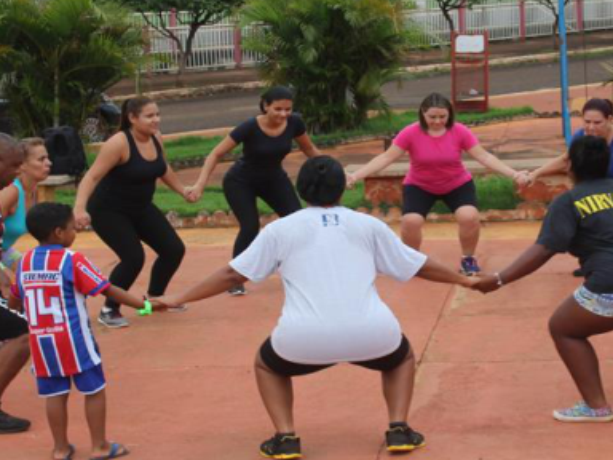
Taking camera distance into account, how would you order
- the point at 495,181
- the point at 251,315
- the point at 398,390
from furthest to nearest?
1. the point at 495,181
2. the point at 251,315
3. the point at 398,390

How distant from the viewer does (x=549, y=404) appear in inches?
265

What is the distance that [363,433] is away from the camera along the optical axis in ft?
21.2

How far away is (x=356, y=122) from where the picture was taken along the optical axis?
61.2 ft

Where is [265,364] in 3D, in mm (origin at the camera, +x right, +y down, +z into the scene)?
(-181, 605, 5926)

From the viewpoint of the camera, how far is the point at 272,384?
5.95 m

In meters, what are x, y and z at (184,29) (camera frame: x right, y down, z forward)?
(-3.03, -4.99, 32.94)

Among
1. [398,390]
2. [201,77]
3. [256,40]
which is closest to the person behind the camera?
[398,390]

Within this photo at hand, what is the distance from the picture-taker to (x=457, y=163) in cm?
905

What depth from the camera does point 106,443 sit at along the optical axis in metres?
6.27

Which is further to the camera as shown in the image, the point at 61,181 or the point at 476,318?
the point at 61,181

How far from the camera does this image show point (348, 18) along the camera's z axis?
17901 millimetres

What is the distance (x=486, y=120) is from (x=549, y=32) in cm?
2139

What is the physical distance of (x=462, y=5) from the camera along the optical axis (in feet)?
120

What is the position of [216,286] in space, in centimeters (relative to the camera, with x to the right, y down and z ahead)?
(-40, 25, 591)

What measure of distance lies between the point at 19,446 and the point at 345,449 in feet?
5.31

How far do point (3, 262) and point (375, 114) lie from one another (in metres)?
13.0

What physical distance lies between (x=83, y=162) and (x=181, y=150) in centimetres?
453

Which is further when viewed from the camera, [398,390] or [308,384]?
[308,384]

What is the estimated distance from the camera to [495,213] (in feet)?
38.2

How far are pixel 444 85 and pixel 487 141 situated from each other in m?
11.3

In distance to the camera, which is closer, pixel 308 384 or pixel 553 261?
pixel 308 384

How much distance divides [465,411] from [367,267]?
1361mm
